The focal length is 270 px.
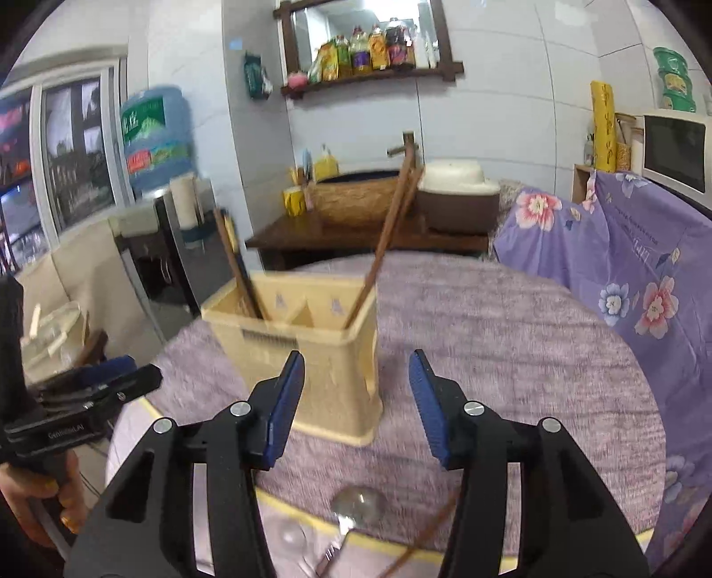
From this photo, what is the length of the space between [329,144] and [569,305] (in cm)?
109.9

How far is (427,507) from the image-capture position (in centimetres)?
17.6

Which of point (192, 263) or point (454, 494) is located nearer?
point (454, 494)

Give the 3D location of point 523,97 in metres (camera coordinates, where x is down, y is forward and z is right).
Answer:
(-0.765, 0.745, 0.671)

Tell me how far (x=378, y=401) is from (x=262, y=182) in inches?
37.92

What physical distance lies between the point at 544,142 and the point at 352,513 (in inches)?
50.62

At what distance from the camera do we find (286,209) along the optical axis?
112.6 cm

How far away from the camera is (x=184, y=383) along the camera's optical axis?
1.097 ft

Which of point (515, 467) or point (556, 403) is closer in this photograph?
point (515, 467)

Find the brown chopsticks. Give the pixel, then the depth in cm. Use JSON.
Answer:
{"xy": [387, 240], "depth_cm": 20.0}

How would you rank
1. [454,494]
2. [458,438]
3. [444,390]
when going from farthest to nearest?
[454,494] > [444,390] > [458,438]

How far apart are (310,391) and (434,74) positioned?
3.693 ft

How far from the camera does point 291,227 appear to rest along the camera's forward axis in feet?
3.10

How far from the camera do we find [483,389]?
0.28m

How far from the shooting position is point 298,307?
0.25 meters

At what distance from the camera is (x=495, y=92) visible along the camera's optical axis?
2.558ft

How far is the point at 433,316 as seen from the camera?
0.41m

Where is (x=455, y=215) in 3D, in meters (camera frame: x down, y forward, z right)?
(-0.182, 0.651, 0.253)
